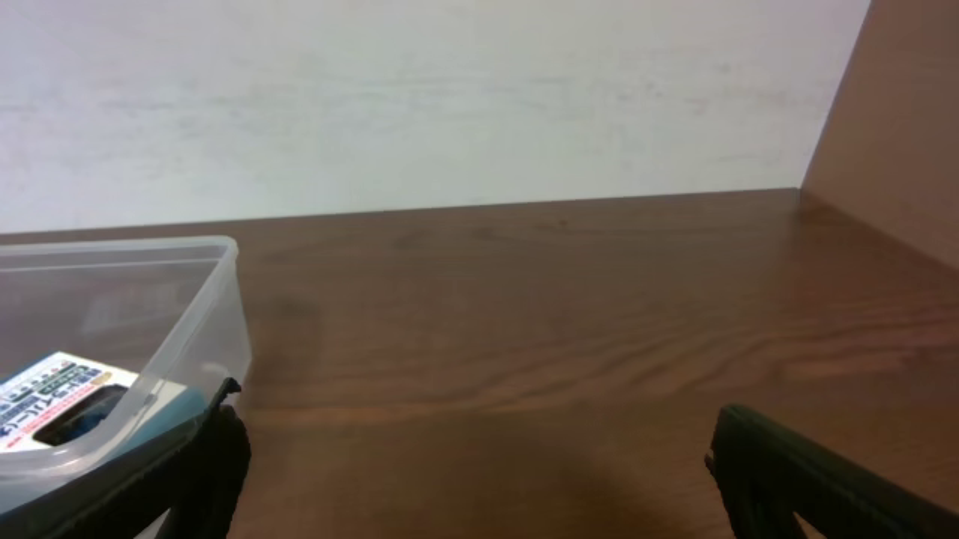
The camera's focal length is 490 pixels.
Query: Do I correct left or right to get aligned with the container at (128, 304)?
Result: Left.
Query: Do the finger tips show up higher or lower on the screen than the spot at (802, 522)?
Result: Higher.
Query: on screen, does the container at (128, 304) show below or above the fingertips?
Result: Above.
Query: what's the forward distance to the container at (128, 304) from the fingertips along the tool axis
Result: 24.1 cm.
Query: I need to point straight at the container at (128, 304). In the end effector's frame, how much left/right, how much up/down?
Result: 26.0 cm to the left, 10.3 cm down.
